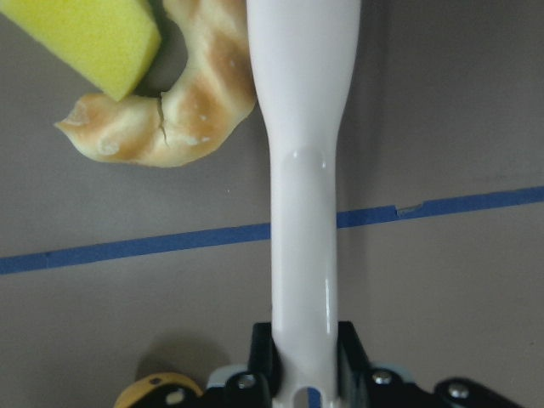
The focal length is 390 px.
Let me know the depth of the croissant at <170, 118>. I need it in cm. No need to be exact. Around 18 cm
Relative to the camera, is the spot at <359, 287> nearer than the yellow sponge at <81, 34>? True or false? False
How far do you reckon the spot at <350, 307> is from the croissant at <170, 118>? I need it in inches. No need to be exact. Around 6 in
